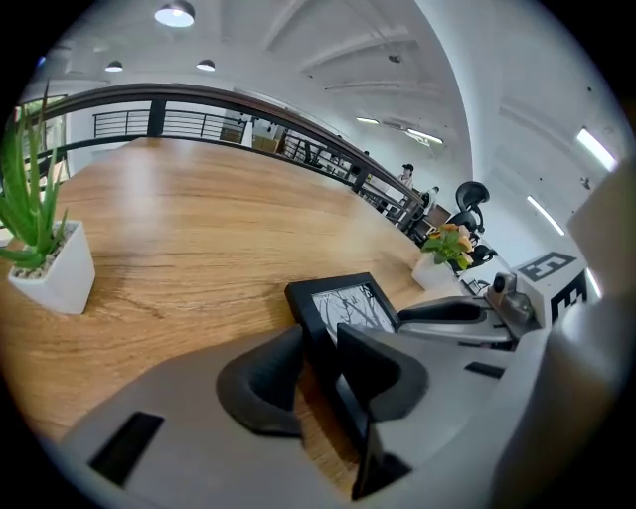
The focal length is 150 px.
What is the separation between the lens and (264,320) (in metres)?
0.11

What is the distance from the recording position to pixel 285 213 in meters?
0.25

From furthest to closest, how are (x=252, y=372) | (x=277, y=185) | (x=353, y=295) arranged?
(x=277, y=185), (x=353, y=295), (x=252, y=372)

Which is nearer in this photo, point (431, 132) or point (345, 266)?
point (345, 266)

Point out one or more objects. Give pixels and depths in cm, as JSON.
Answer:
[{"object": "desk", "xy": [180, 249], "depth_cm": 11.1}]

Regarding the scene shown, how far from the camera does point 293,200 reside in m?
0.30

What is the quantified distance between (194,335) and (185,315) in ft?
0.05

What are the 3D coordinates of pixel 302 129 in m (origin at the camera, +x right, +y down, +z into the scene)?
(-0.078, -0.616, 0.620)

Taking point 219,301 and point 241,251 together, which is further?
point 241,251

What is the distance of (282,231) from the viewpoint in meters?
0.20

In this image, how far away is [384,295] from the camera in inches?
5.93

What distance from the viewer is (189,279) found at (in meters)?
0.10

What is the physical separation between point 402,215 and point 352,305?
8.196 feet

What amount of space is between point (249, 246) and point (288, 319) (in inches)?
3.55

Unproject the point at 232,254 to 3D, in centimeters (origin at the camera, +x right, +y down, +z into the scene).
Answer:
(-8.5, 0.1, 13.7)

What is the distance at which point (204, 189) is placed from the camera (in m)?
0.20

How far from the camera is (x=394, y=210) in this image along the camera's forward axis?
7.349 feet

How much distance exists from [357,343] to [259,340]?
0.182 feet
